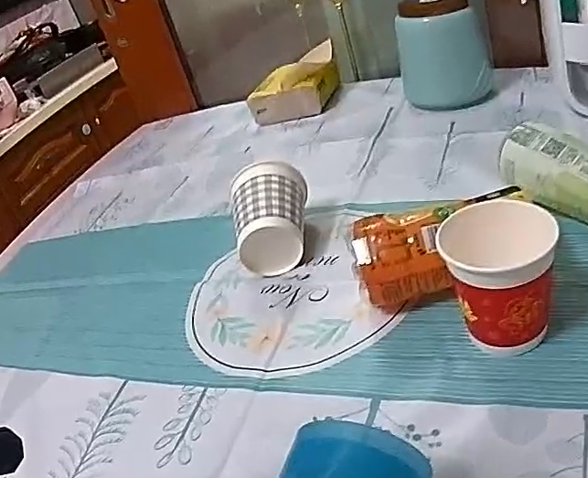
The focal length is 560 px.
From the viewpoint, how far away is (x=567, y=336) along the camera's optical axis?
12.41 inches

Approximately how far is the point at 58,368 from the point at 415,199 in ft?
1.171

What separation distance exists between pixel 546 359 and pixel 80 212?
2.146 feet

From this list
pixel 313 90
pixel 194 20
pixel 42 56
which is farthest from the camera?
pixel 42 56

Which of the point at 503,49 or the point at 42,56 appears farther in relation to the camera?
the point at 42,56

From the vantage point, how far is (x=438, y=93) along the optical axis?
25.51 inches

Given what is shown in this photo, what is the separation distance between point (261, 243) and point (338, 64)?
1.705 feet

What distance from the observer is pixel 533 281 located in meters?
0.281

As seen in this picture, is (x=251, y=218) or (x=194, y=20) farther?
(x=194, y=20)

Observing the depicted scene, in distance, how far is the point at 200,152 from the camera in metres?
0.786

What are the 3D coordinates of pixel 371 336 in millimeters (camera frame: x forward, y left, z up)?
(372, -52, -66)

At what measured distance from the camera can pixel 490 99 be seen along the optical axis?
655 millimetres

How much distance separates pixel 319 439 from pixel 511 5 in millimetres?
730

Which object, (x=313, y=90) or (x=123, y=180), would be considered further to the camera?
(x=123, y=180)

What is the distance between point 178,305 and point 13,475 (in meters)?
0.202

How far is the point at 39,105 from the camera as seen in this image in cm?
165.2

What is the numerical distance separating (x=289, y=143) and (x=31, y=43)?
1525 mm

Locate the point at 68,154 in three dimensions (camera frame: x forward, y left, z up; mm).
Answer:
(1745, 749, 304)

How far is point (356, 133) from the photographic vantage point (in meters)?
0.664

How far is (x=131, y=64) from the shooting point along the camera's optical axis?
100.2 centimetres

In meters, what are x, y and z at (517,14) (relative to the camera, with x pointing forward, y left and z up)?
(0.742, -0.312, 0.350)

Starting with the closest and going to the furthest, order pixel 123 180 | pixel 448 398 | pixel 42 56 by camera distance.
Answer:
pixel 448 398, pixel 123 180, pixel 42 56

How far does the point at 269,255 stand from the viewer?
45.4 centimetres
